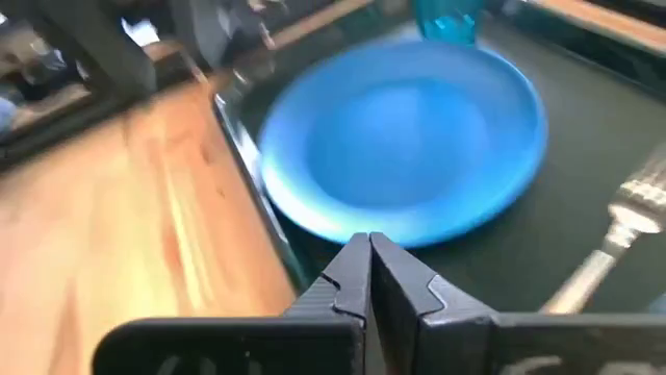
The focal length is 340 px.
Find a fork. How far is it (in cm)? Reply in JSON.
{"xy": [637, 207], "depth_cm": 22.9}
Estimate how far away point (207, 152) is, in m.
0.371
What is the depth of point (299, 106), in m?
0.349
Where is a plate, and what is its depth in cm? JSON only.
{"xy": [403, 135], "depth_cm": 31.4}
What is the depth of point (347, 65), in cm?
36.5
